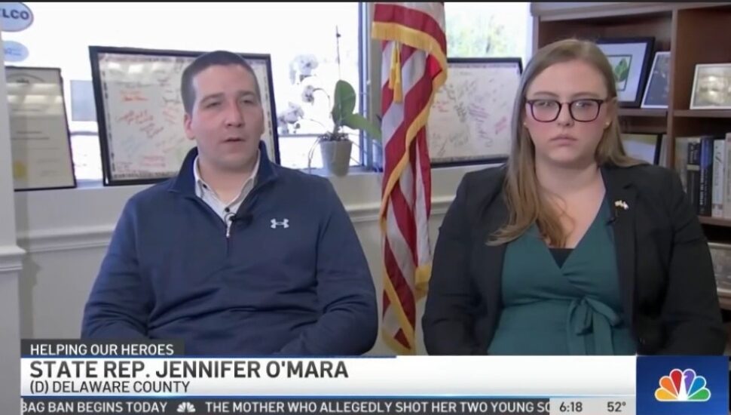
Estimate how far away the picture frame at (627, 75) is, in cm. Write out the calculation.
Opposite edges: (625, 37), (625, 107)
Physical size ≈ 25.6 cm
Size in pixels = 107 - 37 = 70 px
Focal length ≈ 780 px
Depth = focal length * physical size / size in pixels = 780 * 25.6 / 70 = 285.3 cm
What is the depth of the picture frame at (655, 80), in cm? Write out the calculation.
Opposite edges: (657, 51), (654, 108)
Physical size ≈ 20.3 cm
Size in pixels = sqrt((657 - 654)^2 + (108 - 51)^2) = 57 px
Depth = focal length * physical size / size in pixels = 780 * 20.3 / 57 = 277.8 cm
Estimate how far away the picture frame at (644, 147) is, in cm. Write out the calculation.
Opposite edges: (622, 143), (661, 143)
Physical size ≈ 14.4 cm
Size in pixels = 661 - 622 = 39 px
Depth = focal length * physical size / size in pixels = 780 * 14.4 / 39 = 288.0 cm
